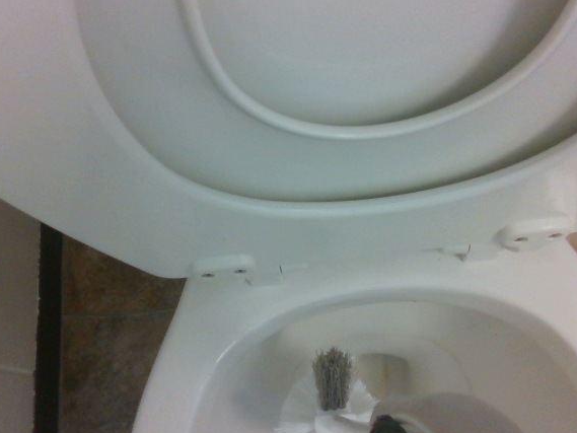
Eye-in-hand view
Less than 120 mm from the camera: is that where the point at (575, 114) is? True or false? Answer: false
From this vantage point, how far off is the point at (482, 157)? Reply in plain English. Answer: I'd estimate 302 mm.
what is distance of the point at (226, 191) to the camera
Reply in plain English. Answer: Somewhere near 305 mm.
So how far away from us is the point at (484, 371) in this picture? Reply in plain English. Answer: Maybe 529 mm.
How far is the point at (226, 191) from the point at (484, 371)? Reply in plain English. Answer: About 330 mm.
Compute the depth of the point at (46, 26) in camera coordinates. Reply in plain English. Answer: The depth is 198 mm.
